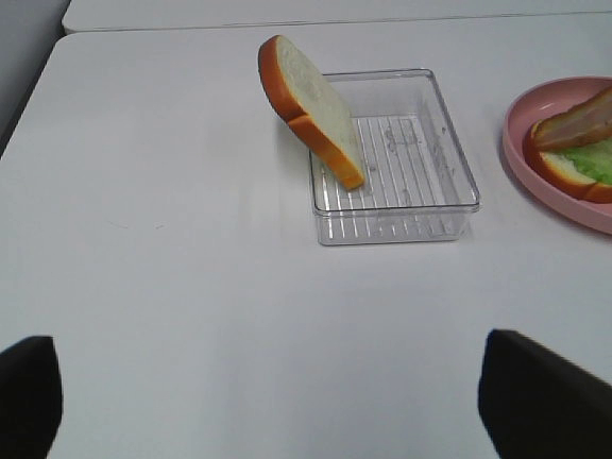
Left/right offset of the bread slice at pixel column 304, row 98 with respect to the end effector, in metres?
0.034 metres to the right

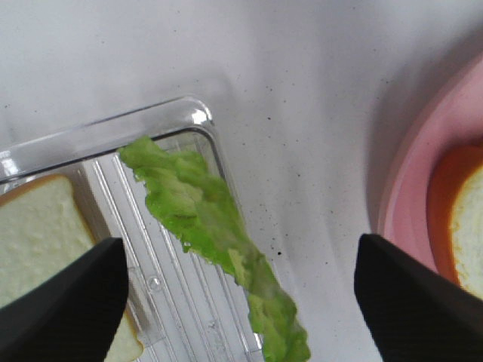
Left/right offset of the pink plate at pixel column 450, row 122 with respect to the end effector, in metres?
0.101 metres to the right

